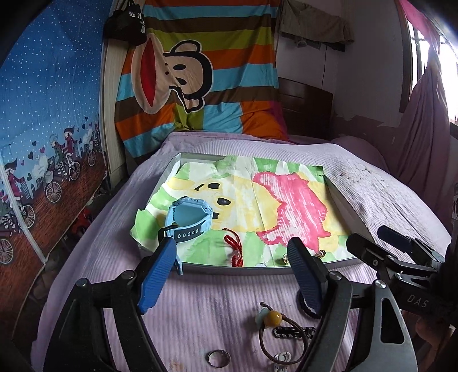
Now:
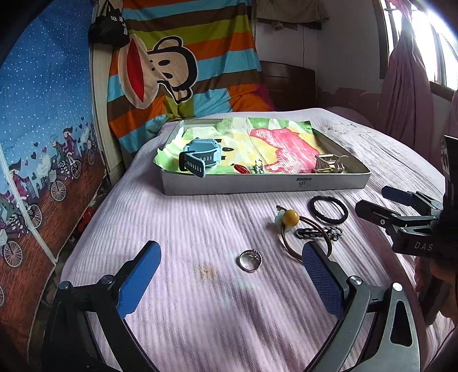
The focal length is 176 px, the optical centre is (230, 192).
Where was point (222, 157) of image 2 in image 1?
[215, 216]
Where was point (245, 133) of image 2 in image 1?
[248, 177]
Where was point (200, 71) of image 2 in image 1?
[215, 80]
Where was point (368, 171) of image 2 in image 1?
hidden
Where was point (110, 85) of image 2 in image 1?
[121, 84]
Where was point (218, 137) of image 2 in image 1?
[216, 180]
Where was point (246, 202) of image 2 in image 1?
[229, 289]
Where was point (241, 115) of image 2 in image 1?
[247, 148]
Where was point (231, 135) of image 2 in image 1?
[231, 179]
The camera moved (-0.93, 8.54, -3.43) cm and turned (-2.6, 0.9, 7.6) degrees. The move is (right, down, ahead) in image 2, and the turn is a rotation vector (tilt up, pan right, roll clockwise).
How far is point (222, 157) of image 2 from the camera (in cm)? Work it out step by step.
In image 1: (215, 216)
Lens distortion: small
Corrected for the turn = (215, 216) rotated by (2.6, -0.9, -7.6) degrees = (215, 210)
Shift in y = 210 - 157 = 53 px
Pixels from centre = 210 - 192 = 18 px
Depth = (focal length · move down - pixels from centre · move ahead) / shift = (176 · 8.54 - 18 · (-3.43)) / 53 = (1503.04 - (-61.74)) / 53 = 1564.78 / 53 = 29.5 cm
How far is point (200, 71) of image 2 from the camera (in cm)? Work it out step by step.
In image 1: (215, 80)
Lens distortion: too large to triangulate
Depth ≈ 116.5 cm
